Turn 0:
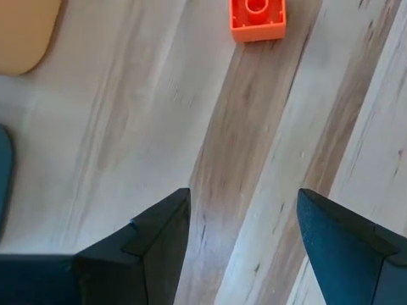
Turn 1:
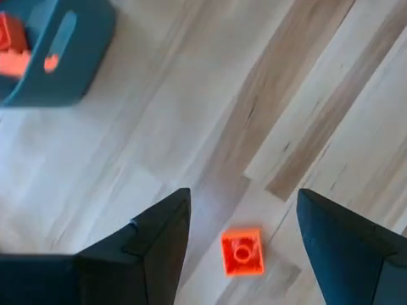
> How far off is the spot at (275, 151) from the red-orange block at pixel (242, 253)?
Roughly 8.9 centimeters.
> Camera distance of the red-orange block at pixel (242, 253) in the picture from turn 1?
Roughly 22.2 centimeters.
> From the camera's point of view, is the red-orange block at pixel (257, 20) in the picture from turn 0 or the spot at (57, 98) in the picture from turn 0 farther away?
The spot at (57, 98) in the picture from turn 0.
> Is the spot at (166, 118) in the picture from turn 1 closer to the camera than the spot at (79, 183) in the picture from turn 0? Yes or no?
No.
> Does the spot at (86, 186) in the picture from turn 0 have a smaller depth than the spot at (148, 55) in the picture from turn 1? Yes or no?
Yes.
